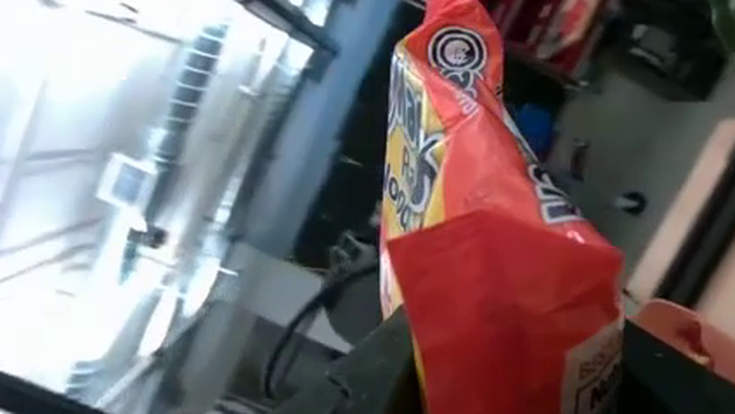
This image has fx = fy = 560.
<question>Can you estimate how far point (557, 94) is from point (671, 109) (m)?</question>
<answer>1.43 metres.</answer>
<question>Is point (557, 94) nearer the camera than point (26, 155) is? (yes/no)</question>
<answer>No.</answer>
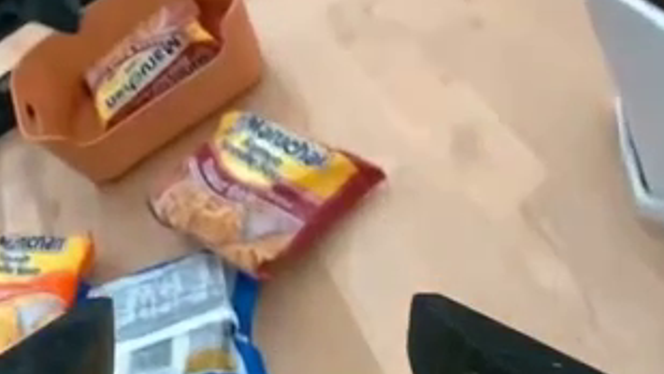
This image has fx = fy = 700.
<question>Can you estimate how far point (319, 74) is from point (50, 347) (m)?</question>
<answer>0.49 metres.</answer>
<question>Is point (319, 74) nearer the camera than point (448, 314) is? (yes/no)</question>
<answer>No.</answer>
